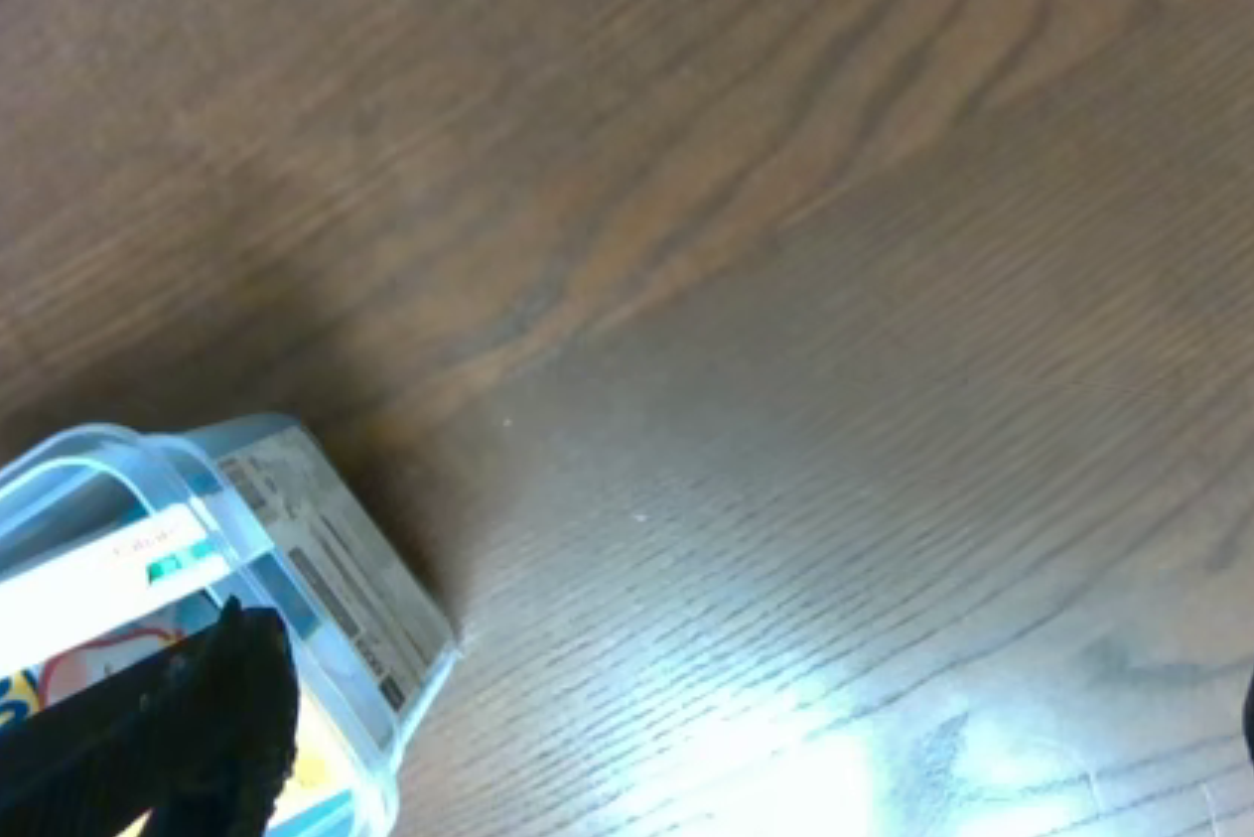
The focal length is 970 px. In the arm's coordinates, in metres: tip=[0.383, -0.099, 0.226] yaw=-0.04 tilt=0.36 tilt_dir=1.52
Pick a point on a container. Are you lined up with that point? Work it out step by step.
Container: at (230, 487)
Going straight down, the gripper lands at: (769, 395)
Error right in the picture: about -0.149 m
Error up in the picture: about -0.018 m
Picture right, in the arm's axes = (cos(yaw), sin(yaw)) = (cos(-0.04), sin(-0.04)) = (0.999, -0.040)
Picture up, in the arm's axes = (-sin(yaw), cos(yaw)) = (0.040, 0.999)
Move = error right * picture right + error up * picture up = -0.149 * (0.999, -0.040) + (-0.018) * (0.040, 0.999) = (-0.150, -0.012) m
Target = tip + move = (0.383, -0.099) + (-0.150, -0.012) = (0.233, -0.111) m
Distance to move = sqrt((-0.150)^2 + (-0.012)^2) = 0.150 m
Lined up (within 0.02 m)? 0.150 >= 0.02, so no
